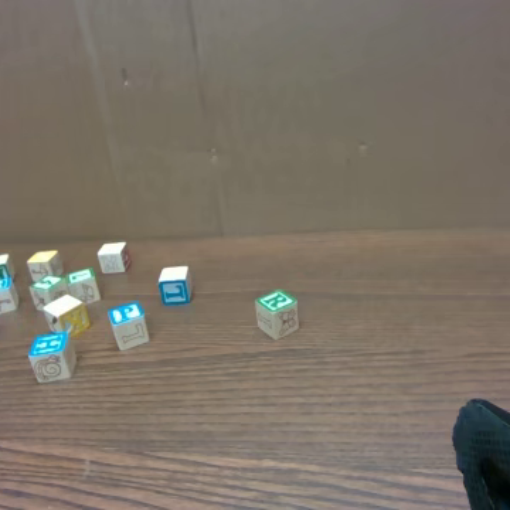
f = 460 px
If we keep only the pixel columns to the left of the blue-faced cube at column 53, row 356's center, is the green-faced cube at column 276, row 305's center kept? No
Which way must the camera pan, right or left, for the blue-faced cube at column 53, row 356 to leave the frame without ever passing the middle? Right
